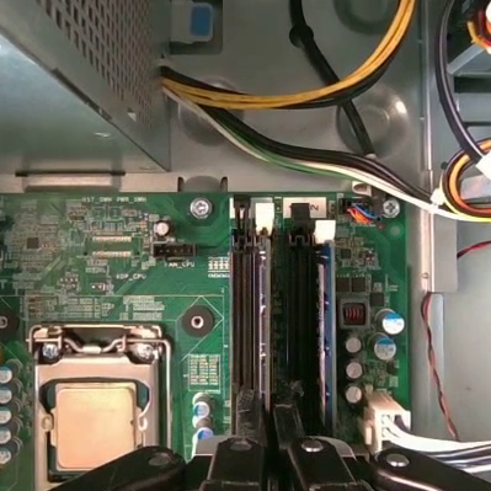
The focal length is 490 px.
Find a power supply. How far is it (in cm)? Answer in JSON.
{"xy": [30, 54], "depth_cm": 6.5}
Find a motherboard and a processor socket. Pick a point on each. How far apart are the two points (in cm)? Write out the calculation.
Motherboard: at (91, 251), depth ≈ 18.7 cm
Processor socket: at (96, 416), depth ≈ 17.9 cm
Gap in the image plane ≈ 6.1 cm
Depth gap = 18.7 - 17.9 = 0.8 cm
Straight-line distance = √(gap in the image plane² + depth gap²) = √(6.1² + 0.8²) = 6.2 cm
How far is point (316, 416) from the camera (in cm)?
16.7
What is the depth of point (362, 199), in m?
0.184
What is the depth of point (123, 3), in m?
0.119
